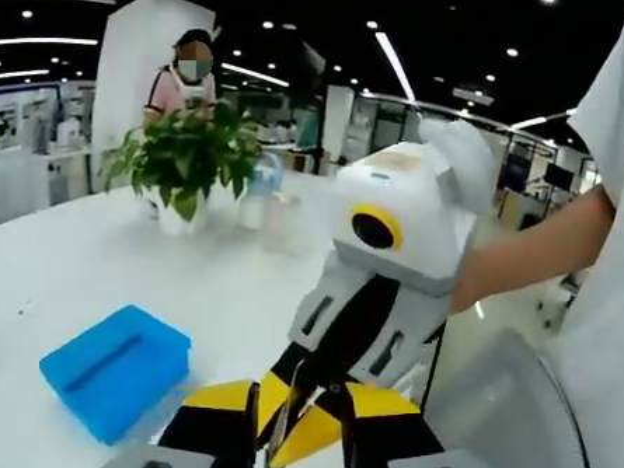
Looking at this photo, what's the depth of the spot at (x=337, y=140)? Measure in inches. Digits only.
215.5
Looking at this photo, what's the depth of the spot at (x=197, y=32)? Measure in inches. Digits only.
45.6
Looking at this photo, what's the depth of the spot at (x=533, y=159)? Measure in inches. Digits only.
164.8
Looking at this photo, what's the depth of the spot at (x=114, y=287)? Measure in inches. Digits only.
17.5
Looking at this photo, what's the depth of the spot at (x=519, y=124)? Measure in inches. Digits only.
176.1
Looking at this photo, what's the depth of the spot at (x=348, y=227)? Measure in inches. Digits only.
5.6
